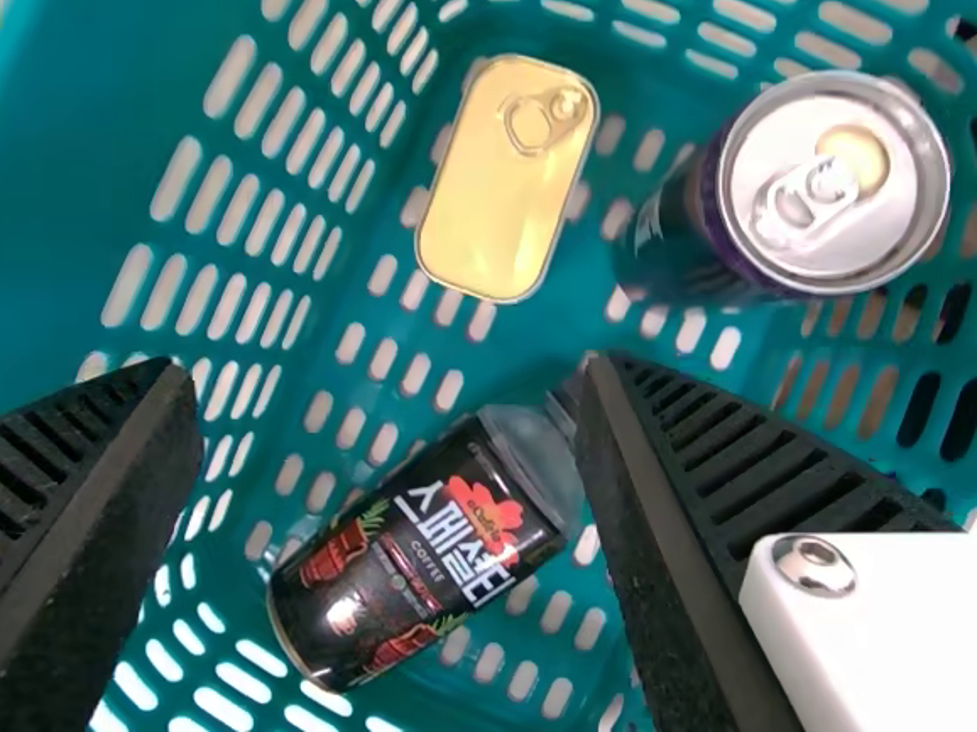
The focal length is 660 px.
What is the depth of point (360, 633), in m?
0.255
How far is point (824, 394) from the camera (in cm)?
24.8
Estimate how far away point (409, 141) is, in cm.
31.6
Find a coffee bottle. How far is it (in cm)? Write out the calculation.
Location: (420, 553)
Edges: (388, 481), (484, 605)
Apparent span = √((484 − 388)² + (605 − 481)²) = 157 px
Actual span ≈ 6.0 cm
Depth = focal length × actual span ÷ apparent span = 660 × 6.0 ÷ 157 = 25.2 cm
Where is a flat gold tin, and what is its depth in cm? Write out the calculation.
Location: (507, 180)
Edges: (467, 295), (545, 61)
Apparent span = √((545 − 467)² + (295 − 61)²) = 247 px
Actual span ≈ 10.1 cm
Depth = focal length × actual span ÷ apparent span = 660 × 10.1 ÷ 247 = 27.0 cm
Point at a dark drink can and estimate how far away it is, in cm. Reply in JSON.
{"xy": [832, 183], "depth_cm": 16.3}
